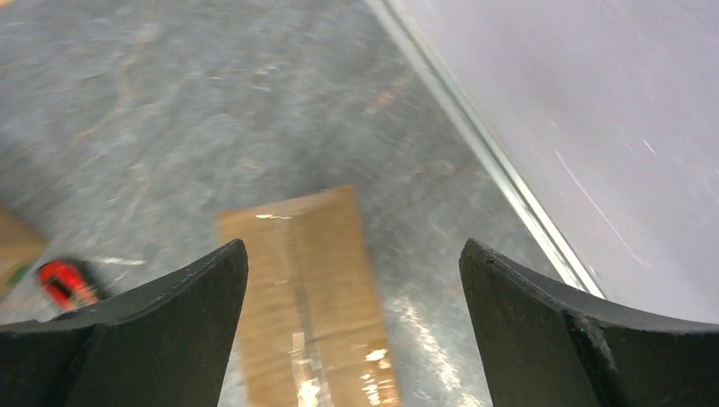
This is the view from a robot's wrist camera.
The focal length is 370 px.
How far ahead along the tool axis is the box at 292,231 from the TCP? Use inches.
It's 1.4 inches.
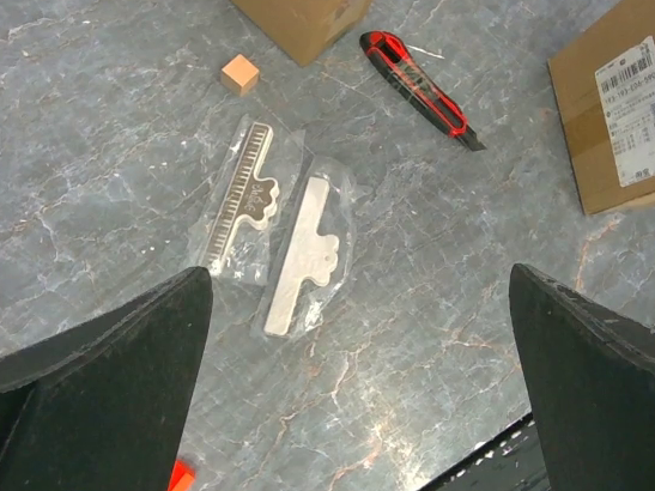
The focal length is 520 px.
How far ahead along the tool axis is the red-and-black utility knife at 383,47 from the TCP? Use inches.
It's 15.6 inches.
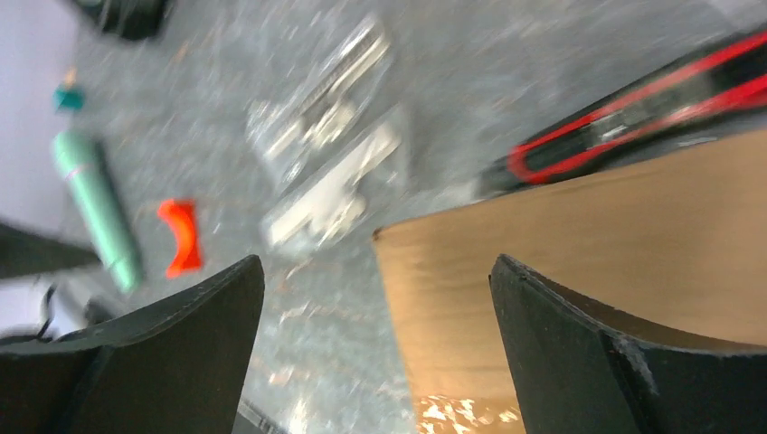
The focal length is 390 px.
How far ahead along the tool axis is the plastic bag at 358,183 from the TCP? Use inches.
It's 5.4 inches.
